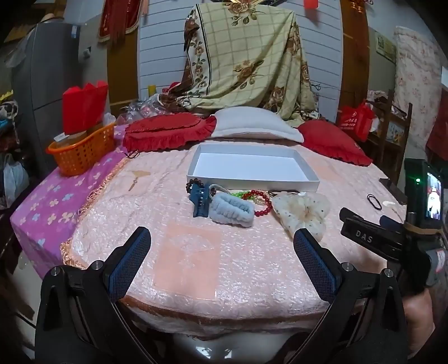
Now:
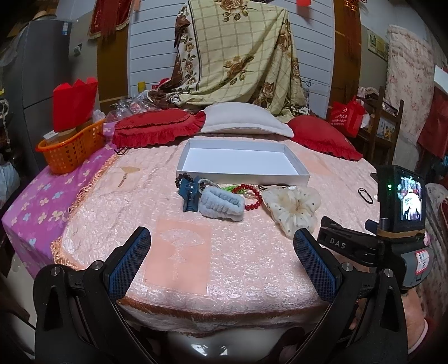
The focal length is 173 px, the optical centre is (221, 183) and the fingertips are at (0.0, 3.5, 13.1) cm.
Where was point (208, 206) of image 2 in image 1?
[218, 212]
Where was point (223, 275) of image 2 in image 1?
[232, 280]
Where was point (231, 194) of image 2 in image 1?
[241, 201]
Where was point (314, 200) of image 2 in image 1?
[323, 206]
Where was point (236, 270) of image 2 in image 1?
[244, 276]
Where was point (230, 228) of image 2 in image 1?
[240, 234]
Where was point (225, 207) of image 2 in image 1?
[235, 213]
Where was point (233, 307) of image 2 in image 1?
[240, 312]
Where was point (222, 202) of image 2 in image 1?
[232, 208]
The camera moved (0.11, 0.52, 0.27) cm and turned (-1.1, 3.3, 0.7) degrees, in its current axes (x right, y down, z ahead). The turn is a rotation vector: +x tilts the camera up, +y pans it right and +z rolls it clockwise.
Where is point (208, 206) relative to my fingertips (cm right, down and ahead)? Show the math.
Same point in image 1: (218, 212)
Lens distortion: small
With the camera's turn undone = (218, 212) rotated by (1.1, -3.3, -0.7) degrees = (208, 209)
Shift in y = 209 - 206 = 3 px, too small to triangulate
Estimated depth ≈ 30.1 cm
Right of the camera ≈ -2.4 cm
Down from the camera ≈ 4.1 cm
From the fingertips = (right, down, depth) - fingertips = (-2.4, 4.1, 30.1) - (0.0, 3.5, 13.1) = (-2.4, 0.6, 17.0) cm
Is that point where the fingertips would close? no
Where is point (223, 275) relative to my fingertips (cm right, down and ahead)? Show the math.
Same point in image 1: (232, 280)
Lens distortion: too large to triangulate
Estimated depth ≈ 22.0 cm
Right of the camera ≈ 0.3 cm
Down from the camera ≈ 13.0 cm
From the fingertips = (right, down, depth) - fingertips = (0.3, 13.0, 22.0) - (0.0, 3.5, 13.1) = (0.3, 9.5, 8.9) cm
Is that point where the fingertips would close? no
